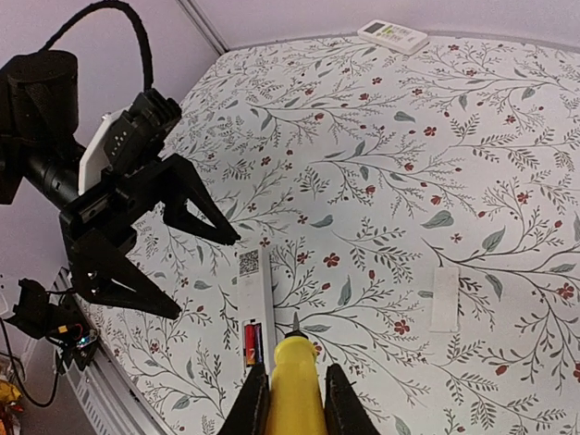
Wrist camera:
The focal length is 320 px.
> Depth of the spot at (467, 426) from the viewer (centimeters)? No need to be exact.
roughly 19 centimeters
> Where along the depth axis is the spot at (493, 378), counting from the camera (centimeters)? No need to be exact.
roughly 20 centimeters
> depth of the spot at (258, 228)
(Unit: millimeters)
roughly 403 millimeters
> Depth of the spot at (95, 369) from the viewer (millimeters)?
roughly 414 millimeters
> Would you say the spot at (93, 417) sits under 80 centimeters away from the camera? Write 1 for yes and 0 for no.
1
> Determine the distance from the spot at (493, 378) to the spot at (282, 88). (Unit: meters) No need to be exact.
roughly 0.54 meters
